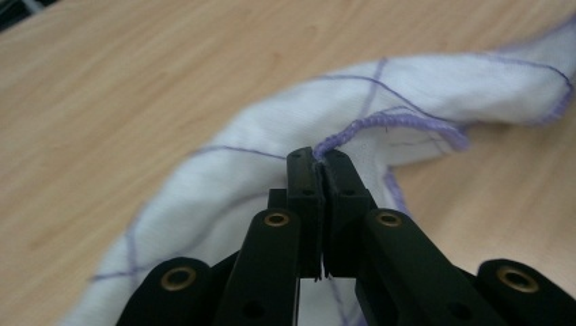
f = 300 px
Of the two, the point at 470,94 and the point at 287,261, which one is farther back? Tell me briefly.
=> the point at 470,94
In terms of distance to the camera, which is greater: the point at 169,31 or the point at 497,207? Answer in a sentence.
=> The point at 169,31 lies farther out.
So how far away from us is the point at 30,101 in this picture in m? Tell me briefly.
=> 0.247 meters or so.
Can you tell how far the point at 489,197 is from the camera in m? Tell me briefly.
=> About 0.165 meters.
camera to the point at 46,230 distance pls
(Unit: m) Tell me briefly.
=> Roughly 0.187 meters.
